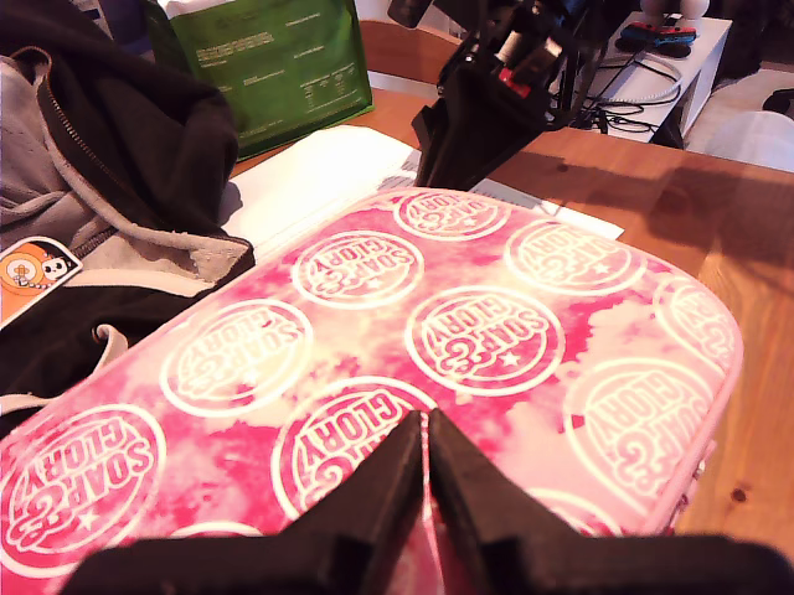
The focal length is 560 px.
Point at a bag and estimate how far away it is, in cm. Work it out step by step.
Location: (496, 335)
Endpoints: (47, 407), (741, 340)
Span in pixels = √((741 - 47)² + (407 - 340)²) = 697 px
Physical span ≈ 23.8 cm
Distance = focal length · physical span / span in pixels = 560 · 23.8 / 697 = 19.1 cm
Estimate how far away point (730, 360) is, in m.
0.184
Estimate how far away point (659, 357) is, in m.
0.186
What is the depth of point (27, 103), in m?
0.371
